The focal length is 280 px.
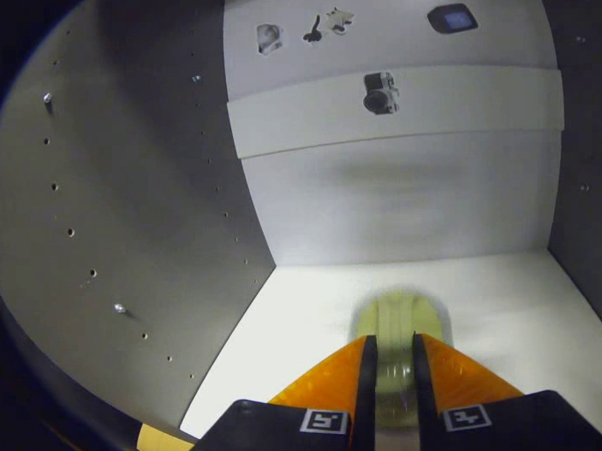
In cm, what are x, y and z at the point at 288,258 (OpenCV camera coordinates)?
(-1.8, 4.7, 35.8)

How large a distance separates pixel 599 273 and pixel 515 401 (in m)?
0.20

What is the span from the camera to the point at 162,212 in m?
0.20

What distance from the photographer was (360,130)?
0.25 metres

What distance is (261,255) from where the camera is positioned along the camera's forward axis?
341 millimetres

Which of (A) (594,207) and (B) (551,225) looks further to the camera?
(B) (551,225)

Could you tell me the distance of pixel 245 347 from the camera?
0.24 metres

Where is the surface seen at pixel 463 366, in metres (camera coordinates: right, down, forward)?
(0.061, 0.070, 0.088)

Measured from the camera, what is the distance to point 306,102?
9.96 inches

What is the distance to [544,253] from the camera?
0.23 metres

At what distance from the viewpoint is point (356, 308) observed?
0.844 ft

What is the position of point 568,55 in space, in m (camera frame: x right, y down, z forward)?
(0.215, -0.182, 0.114)

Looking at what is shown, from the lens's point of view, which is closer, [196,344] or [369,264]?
[196,344]

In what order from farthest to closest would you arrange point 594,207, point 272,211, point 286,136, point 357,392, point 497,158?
point 272,211 > point 286,136 > point 497,158 > point 594,207 > point 357,392

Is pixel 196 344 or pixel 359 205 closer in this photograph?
pixel 196 344

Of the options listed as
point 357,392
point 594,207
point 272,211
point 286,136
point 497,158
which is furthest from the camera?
point 272,211

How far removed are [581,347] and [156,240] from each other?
34.2 cm

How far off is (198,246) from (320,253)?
0.15 meters

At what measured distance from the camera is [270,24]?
0.733 ft

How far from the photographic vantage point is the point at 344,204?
0.29 meters

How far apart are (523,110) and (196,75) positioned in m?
0.32

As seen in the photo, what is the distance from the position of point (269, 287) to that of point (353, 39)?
0.32 m

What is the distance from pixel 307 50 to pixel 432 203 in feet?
0.73
